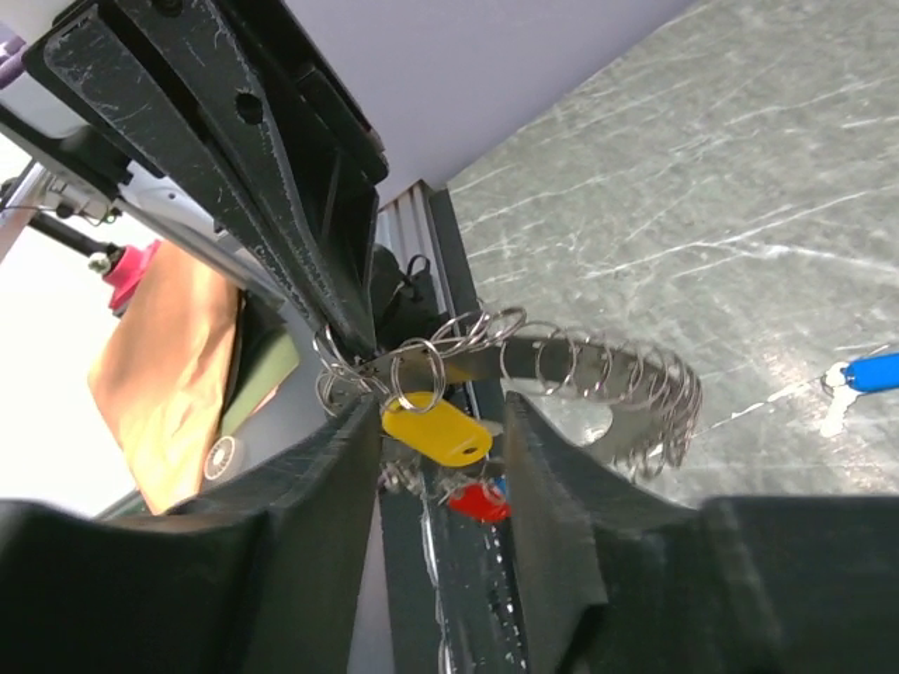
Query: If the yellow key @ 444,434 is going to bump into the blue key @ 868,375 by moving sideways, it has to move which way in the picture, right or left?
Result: right
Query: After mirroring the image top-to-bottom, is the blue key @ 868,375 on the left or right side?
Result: right
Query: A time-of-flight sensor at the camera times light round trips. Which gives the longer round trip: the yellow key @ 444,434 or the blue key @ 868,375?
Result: the blue key
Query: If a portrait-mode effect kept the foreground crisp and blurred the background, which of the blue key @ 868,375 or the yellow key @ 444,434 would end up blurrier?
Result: the blue key
